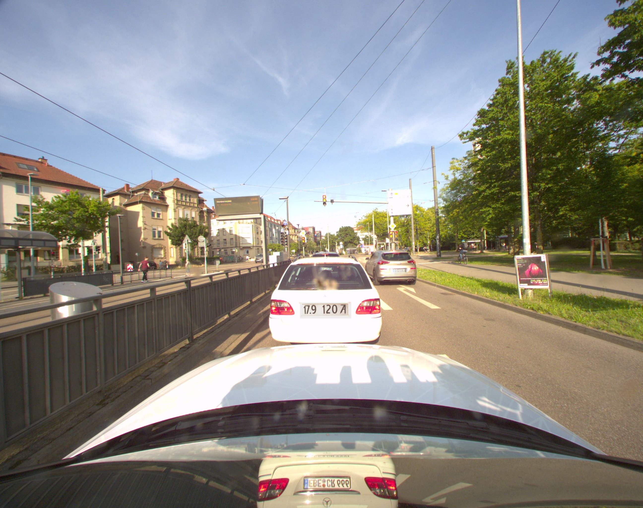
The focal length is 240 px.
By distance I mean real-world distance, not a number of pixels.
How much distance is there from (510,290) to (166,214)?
2191 inches

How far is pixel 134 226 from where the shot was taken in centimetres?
4471

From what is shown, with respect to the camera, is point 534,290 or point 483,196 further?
point 483,196

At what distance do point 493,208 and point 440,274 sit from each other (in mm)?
6143

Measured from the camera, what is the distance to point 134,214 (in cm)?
4460

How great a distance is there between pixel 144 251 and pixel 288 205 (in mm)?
43015

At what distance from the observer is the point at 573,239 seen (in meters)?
44.8

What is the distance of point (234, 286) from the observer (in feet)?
18.0

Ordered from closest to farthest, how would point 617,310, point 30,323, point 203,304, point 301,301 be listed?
point 301,301 → point 203,304 → point 617,310 → point 30,323

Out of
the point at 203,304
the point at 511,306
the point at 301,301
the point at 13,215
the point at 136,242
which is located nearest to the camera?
the point at 301,301

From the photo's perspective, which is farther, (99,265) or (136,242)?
(136,242)

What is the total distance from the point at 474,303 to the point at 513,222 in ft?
37.2

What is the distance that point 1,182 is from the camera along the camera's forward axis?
29779 mm

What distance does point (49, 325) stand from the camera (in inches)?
245

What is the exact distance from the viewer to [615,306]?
5.00 meters

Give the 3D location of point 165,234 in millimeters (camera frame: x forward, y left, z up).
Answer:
(39961, 26711, 2924)

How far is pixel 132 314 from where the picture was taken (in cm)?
261

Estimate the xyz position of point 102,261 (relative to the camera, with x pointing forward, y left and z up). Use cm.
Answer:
(3683, 3424, -140)

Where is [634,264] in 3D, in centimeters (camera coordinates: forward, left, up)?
(1211, -1551, -60)

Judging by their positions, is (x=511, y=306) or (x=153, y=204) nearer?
(x=511, y=306)

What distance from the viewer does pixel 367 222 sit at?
6855 cm

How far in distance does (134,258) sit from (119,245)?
3.70 metres

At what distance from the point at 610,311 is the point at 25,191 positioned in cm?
5339
